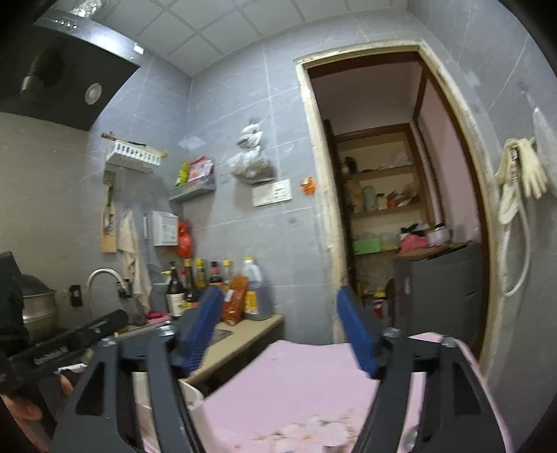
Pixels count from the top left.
Input: From the camera, how far is point <126, 216>?
Output: roughly 76.2 cm
Input: Compute the depth of point <241, 123> in camera coordinates.
Output: roughly 97.8 cm
Input: Can you see whether point <157, 207> or point <194, 101> is farther from the camera?
Output: point <194, 101>
